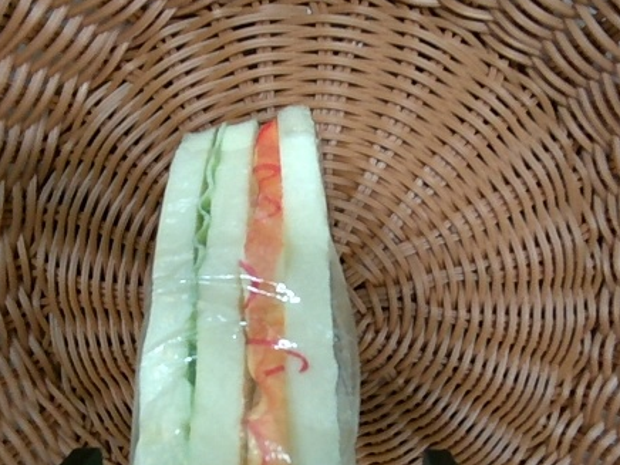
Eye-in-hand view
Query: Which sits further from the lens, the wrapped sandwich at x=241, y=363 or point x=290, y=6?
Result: Point x=290, y=6.
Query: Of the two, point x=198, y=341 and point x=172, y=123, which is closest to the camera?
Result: Point x=198, y=341.
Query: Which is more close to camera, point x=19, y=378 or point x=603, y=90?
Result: Point x=603, y=90.
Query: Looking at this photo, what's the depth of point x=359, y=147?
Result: 20.3 cm.
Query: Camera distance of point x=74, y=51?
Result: 18.6 cm.
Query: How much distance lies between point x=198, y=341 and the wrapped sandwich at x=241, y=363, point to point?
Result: 1.3 cm.
